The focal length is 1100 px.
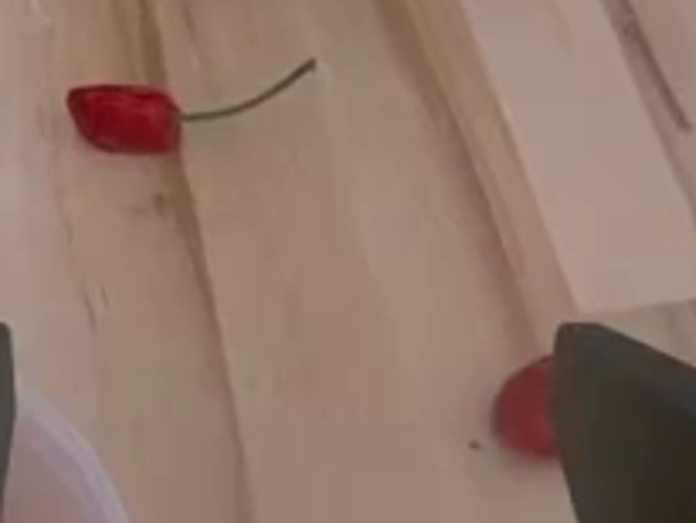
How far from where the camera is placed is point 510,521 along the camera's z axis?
0.27m

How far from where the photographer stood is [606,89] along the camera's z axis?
1.084ft

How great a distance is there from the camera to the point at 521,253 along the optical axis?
300mm

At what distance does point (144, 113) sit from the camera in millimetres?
290

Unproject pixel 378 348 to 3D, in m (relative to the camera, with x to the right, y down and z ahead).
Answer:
(0.007, 0.021, 0.281)

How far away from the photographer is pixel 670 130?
0.33 meters

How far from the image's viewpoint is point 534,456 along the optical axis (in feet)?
0.90

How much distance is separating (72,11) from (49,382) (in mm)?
115

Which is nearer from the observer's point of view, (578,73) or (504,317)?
(504,317)

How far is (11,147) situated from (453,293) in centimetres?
12.3

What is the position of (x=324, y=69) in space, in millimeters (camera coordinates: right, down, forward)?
(-8, -56, 317)

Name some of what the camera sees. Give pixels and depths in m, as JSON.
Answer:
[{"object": "stem", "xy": [252, 103], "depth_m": 0.305}]

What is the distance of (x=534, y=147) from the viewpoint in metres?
0.32

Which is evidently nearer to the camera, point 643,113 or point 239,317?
point 239,317

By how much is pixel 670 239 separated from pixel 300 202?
100 mm

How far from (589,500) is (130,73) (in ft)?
0.76

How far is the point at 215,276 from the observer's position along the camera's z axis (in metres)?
0.28
